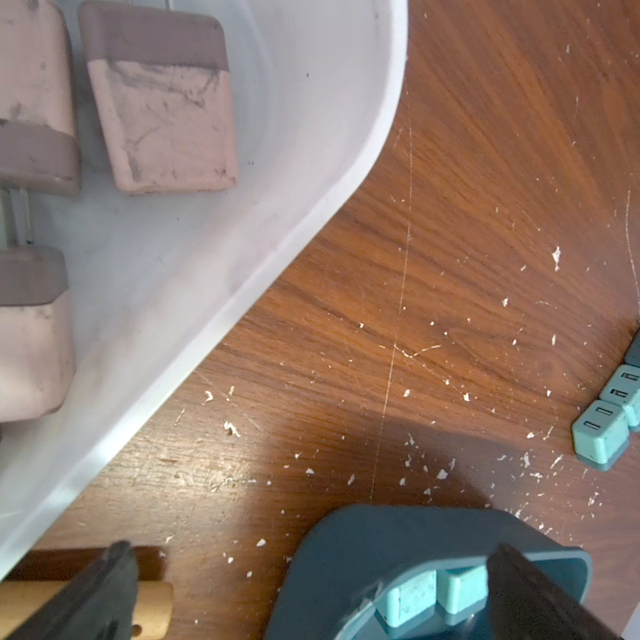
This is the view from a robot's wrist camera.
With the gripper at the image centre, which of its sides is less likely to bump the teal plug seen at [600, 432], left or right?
Left.

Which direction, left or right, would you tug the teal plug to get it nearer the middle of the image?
Left.

